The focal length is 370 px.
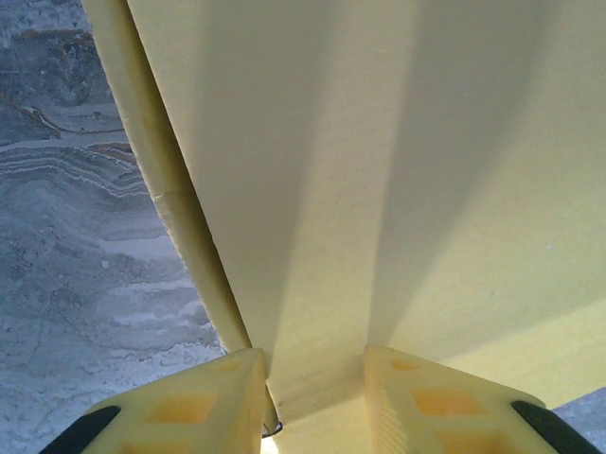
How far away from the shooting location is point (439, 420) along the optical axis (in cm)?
5.8

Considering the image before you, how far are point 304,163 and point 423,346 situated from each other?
59 millimetres

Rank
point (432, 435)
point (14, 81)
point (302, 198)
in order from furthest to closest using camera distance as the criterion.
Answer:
point (14, 81) → point (302, 198) → point (432, 435)

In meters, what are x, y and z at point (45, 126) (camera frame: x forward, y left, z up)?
(0.122, 0.087, 0.034)

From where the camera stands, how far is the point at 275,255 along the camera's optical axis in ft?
0.29

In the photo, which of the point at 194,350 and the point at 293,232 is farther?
the point at 194,350

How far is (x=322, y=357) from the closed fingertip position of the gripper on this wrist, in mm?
4

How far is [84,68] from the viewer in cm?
12.3

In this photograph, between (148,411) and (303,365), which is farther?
(303,365)

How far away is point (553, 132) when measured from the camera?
0.10 m

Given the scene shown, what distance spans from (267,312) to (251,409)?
0.02 metres

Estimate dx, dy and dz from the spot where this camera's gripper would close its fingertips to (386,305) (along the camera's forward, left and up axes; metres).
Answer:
(0.002, -0.019, 0.015)

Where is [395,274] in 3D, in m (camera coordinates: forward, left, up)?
(0.094, -0.022, -0.012)

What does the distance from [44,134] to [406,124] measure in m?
0.12

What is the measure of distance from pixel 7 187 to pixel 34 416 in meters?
0.08

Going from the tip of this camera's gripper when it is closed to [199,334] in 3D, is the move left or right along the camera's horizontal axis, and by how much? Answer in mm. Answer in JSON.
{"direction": "left", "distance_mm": 38}

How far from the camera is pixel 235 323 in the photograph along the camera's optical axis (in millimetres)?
95

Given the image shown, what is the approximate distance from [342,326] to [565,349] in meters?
0.08

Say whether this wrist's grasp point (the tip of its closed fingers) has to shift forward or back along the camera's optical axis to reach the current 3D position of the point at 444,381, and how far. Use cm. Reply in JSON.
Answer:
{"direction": "back", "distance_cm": 2.3}

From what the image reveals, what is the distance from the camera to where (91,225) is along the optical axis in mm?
123

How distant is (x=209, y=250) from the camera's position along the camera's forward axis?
0.09 meters

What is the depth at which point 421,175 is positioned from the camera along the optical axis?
0.296 ft

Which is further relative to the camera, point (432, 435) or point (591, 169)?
point (591, 169)

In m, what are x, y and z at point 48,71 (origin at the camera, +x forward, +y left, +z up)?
(0.122, 0.086, 0.052)

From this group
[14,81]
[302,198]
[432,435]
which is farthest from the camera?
[14,81]

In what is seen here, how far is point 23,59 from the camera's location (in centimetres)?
12.1

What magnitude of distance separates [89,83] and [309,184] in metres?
0.09
